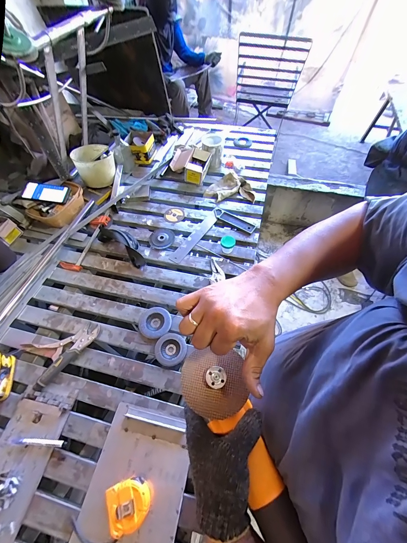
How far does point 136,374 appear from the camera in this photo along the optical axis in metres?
0.635

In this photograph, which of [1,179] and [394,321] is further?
[1,179]

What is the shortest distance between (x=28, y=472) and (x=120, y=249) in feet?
2.080

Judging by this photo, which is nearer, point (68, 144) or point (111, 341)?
point (111, 341)

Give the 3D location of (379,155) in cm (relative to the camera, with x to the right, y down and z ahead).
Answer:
(82.1, -53.9, 110.3)

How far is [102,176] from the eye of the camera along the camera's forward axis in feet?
3.146

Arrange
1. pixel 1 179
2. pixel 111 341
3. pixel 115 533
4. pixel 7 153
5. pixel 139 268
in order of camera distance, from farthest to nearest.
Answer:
pixel 1 179, pixel 7 153, pixel 139 268, pixel 111 341, pixel 115 533

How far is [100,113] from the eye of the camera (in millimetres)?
1188

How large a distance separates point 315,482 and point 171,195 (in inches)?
38.09

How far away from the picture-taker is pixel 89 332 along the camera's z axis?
687 mm

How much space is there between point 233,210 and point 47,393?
0.838 m

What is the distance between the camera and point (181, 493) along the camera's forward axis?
1.661 ft

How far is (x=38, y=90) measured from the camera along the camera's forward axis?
2.827 ft

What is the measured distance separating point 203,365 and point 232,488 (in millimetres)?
138

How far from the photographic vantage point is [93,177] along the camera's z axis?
95.1 cm

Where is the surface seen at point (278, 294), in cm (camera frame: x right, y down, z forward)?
(10.1, 3.1, 32.0)

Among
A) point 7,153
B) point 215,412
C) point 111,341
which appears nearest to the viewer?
point 215,412

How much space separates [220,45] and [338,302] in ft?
7.636

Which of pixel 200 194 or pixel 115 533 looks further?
pixel 200 194

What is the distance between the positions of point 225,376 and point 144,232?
0.675 m

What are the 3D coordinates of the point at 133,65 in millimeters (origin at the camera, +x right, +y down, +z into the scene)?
(-319, -935, 1077)

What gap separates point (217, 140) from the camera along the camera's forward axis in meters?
1.070

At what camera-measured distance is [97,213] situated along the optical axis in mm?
927
